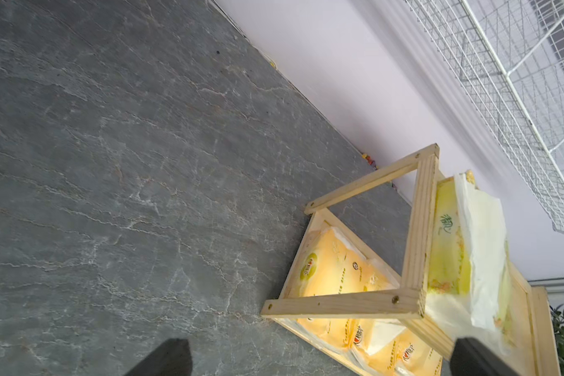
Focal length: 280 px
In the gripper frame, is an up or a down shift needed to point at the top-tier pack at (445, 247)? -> Down.
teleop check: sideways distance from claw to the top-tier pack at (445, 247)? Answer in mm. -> 103 mm to the right.
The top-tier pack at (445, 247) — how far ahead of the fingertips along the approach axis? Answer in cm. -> 11.8 cm.
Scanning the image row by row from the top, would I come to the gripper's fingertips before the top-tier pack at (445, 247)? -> No.
